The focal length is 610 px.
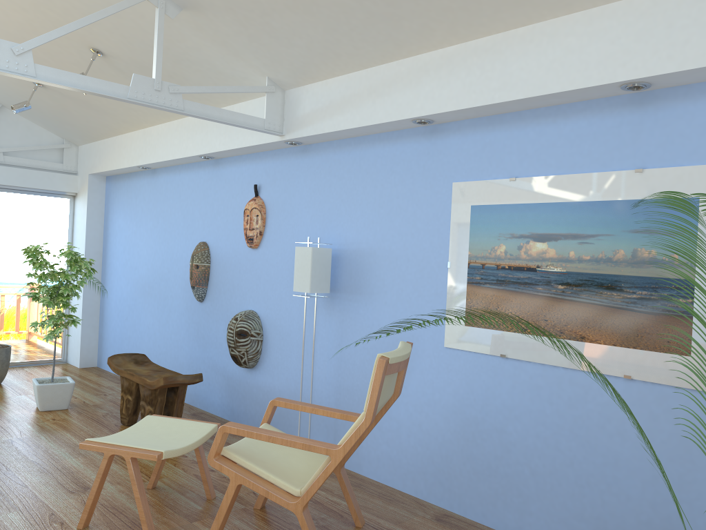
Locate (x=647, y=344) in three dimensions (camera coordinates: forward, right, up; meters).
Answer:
(2.69, 1.30, -0.35)

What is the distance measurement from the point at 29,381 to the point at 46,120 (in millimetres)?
2790

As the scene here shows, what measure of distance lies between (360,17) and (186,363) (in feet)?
11.7

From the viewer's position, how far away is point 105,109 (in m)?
5.77

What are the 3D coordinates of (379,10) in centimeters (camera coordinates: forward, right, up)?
(319, 14, 133)

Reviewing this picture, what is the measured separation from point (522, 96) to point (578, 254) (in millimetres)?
808

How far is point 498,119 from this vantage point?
329 cm

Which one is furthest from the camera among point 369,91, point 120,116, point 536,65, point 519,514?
point 120,116

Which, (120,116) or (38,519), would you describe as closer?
(38,519)

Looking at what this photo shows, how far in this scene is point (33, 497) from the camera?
10.9 feet

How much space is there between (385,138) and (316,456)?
197 cm

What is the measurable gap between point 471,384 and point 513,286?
1.98 ft

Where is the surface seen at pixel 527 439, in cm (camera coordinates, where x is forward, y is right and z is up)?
(310, 89, -88)

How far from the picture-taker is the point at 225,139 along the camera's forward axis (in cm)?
487

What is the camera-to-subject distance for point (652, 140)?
2710 mm

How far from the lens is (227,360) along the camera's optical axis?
16.8 feet

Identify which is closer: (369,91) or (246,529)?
(246,529)

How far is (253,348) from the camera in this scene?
473 cm

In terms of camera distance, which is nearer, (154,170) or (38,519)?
(38,519)

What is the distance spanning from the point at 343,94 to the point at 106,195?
4207 millimetres

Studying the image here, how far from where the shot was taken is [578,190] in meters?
2.94

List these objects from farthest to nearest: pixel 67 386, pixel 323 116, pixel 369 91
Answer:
pixel 67 386 → pixel 323 116 → pixel 369 91

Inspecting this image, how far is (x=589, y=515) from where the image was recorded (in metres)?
2.86
